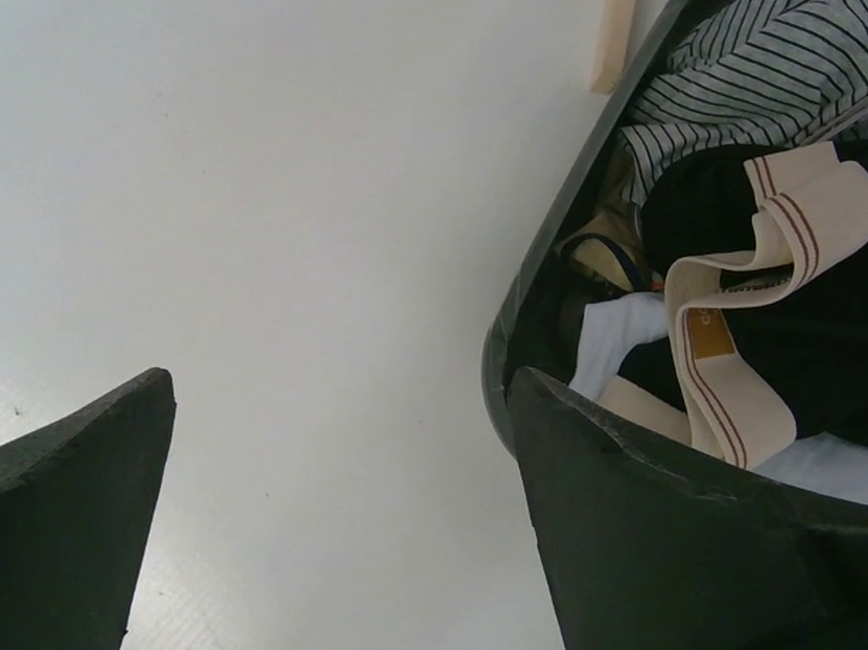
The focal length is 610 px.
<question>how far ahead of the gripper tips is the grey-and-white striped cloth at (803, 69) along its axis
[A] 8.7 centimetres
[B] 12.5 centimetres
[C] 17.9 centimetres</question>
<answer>[C]</answer>
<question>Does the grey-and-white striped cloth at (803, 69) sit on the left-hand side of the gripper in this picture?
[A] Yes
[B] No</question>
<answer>[B]</answer>
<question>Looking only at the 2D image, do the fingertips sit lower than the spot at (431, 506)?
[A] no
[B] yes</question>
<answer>[A]</answer>
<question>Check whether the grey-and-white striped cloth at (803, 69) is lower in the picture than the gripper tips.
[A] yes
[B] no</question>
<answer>[B]</answer>
